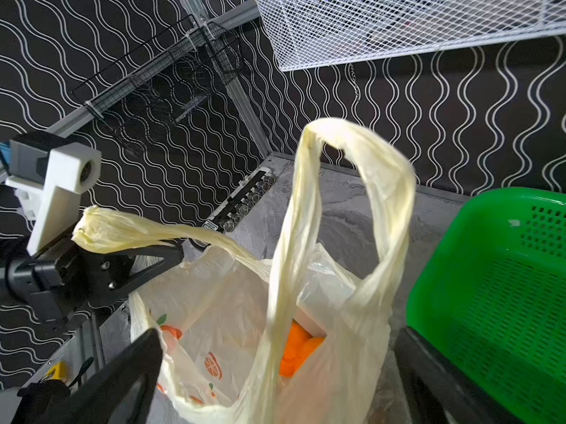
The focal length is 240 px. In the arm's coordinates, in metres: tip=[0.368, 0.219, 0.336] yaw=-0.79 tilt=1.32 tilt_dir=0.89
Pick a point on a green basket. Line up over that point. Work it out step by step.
Green basket: pixel (518, 302)
Going straight down, the gripper lands at: (288, 349)
Error right in the image ≈ 0.225 m
Error up in the image ≈ 0.128 m
Image right, in the arm's axes = (cos(yaw), sin(yaw)) = (cos(-0.79), sin(-0.79)) = (0.704, -0.710)
Image up, in the arm's axes = (-sin(yaw), cos(yaw)) = (0.710, 0.704)
Move = error right * image right + error up * image up = 0.225 * (0.704, -0.710) + 0.128 * (0.710, 0.704) = (0.249, -0.070) m
New position = tip + move = (0.368, 0.219) + (0.249, -0.070) = (0.617, 0.149) m
Distance to move = sqrt(0.249^2 + (-0.070)^2) = 0.259 m
Already lined up (within 0.02 m)? 0.259 >= 0.02, so no
